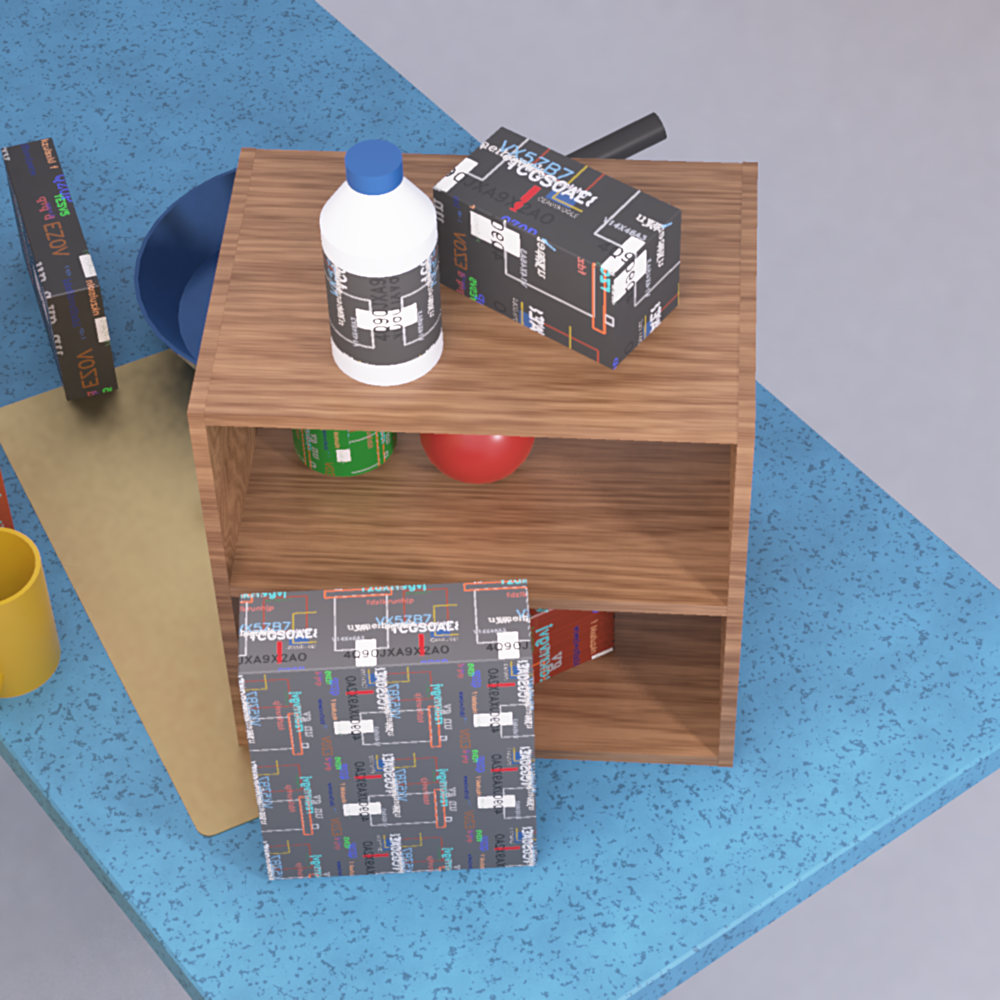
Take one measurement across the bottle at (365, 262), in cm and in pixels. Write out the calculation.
Physical size ≈ 6.0 cm
Edges: (324, 266), (437, 257)
Size in the image = sqrt((437 - 324)^2 + (266 - 257)^2) = 113 px
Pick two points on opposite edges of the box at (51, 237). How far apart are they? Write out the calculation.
Physical size ≈ 19.1 cm
Edges: (23, 143), (98, 393)
Size in the image = sqrt((98 - 23)^2 + (393 - 143)^2) = 261 px
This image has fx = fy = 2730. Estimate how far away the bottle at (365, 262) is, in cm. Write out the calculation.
Depth = focal length * physical size / size in the image = 2730 * 6.0 / 113 = 145.0 cm
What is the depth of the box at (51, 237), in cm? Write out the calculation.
Depth = focal length * physical size / size in the image = 2730 * 19.1 / 261 = 199.8 cm
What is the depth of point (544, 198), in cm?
148.9
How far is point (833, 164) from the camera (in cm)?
297.9
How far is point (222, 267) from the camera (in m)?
1.564
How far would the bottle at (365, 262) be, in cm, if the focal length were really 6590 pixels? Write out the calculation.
Depth = focal length * physical size / size in the image = 6590 * 6.0 / 113 = 349.9 cm
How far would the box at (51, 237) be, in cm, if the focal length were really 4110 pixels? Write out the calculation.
Depth = focal length * physical size / size in the image = 4110 * 19.1 / 261 = 300.8 cm
